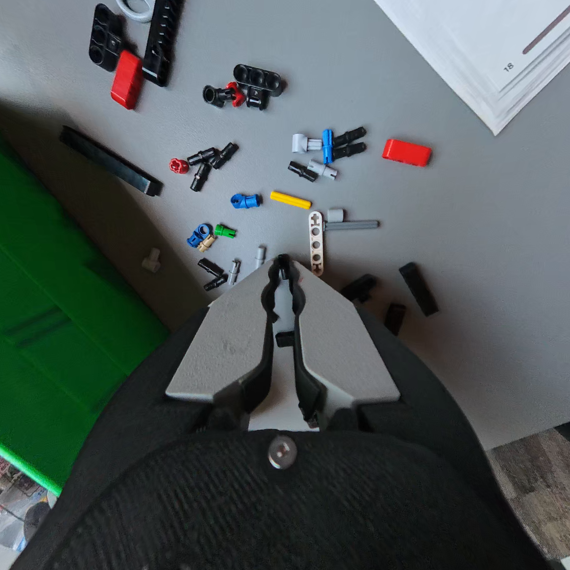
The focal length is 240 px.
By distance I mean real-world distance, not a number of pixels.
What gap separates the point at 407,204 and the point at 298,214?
2.44 inches

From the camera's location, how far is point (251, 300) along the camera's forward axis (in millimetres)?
99

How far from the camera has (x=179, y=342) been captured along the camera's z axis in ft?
0.262

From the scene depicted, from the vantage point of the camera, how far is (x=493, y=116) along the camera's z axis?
0.117 meters

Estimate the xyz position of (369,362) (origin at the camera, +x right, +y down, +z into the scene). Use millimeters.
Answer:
(26, 24, 73)

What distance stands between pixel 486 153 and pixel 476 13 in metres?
0.058

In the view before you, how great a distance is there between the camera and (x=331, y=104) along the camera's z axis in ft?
0.400

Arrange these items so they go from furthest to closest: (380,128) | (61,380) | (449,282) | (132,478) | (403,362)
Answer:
(449,282)
(380,128)
(61,380)
(403,362)
(132,478)

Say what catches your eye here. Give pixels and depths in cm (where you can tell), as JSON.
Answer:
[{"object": "small black pin", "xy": [282, 272]}, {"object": "grey table", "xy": [462, 215], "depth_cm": 13.6}, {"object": "white thin beam", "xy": [316, 243], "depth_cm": 14.7}, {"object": "yellow axle", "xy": [290, 199], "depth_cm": 13.6}]

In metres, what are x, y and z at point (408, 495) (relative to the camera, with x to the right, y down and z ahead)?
(0.023, 0.039, 0.044)

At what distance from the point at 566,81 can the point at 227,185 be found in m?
0.172

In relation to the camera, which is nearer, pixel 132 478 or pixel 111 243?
pixel 132 478

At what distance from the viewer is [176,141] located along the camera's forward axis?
13.3 centimetres

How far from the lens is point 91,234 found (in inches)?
6.12

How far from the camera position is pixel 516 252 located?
5.57 inches

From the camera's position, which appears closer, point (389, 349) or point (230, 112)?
point (389, 349)

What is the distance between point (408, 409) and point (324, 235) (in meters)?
0.105

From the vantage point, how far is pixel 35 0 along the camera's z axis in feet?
0.380
